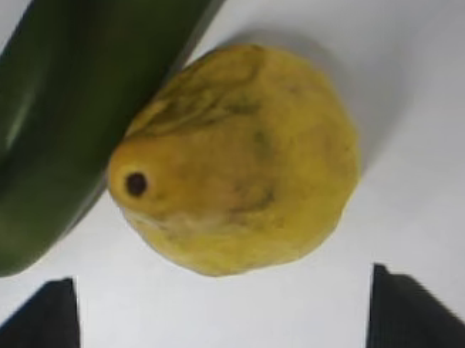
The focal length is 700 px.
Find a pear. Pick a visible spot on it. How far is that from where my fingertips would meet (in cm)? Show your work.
Where the fingertips would meet: pixel (224, 327), depth ~ 12.1 cm
Pear: pixel (243, 156), depth ~ 17.0 cm
Ahead = object depth - fingertip depth = 17.0 - 12.1 = 4.9 cm
Right of the fingertips ~ 0.4 cm
Down from the fingertips ~ -3.1 cm
Straight-line distance = sqrt(ahead**2 + right**2 + down**2) = sqrt(4.9**2 + 0.4**2 + (-3.1)**2) = 5.8 cm
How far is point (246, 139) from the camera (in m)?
0.17
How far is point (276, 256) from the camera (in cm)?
19.6
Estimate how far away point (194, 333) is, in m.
0.25
